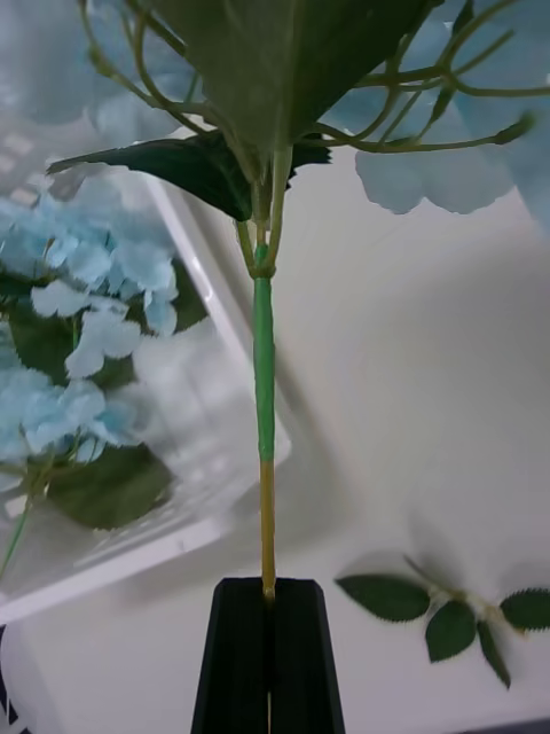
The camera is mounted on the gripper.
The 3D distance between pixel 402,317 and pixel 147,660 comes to 16.7 inches.
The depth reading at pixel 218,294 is 15.3 inches.
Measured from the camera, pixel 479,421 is 12.8 inches away.
